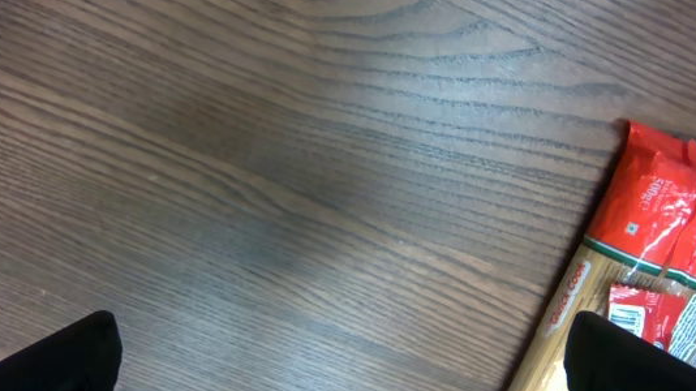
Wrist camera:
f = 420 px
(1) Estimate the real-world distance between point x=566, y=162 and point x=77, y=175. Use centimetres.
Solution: Close to 27.5 cm.
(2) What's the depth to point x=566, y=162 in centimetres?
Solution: About 23.8 cm from the camera.
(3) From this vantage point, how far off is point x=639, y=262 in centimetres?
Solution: Roughly 22.0 cm.
